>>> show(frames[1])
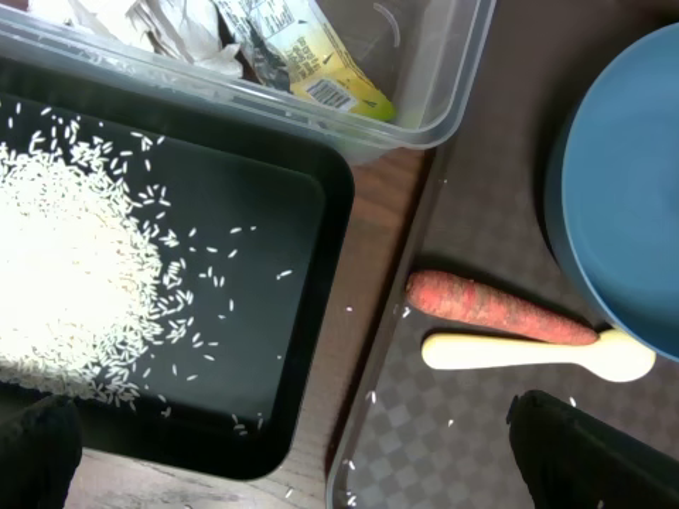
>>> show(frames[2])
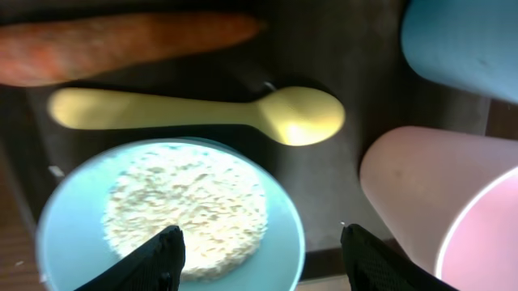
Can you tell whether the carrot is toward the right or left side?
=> left
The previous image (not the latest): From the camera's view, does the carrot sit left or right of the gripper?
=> right
